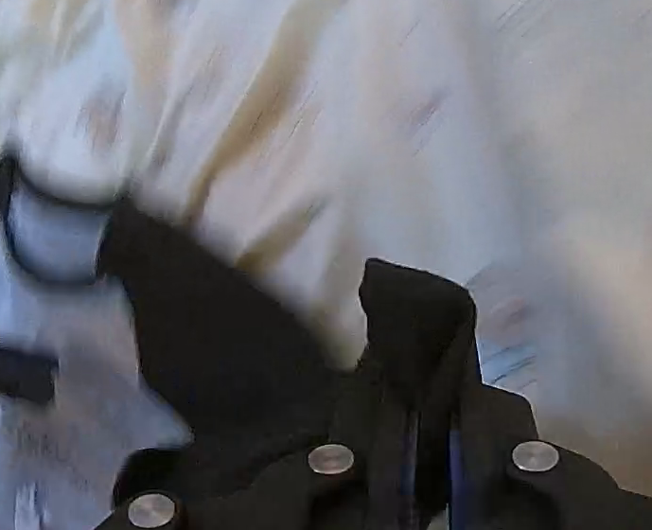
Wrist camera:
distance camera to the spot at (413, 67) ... 297 mm
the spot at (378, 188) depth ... 285 mm
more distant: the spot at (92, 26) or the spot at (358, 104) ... the spot at (92, 26)
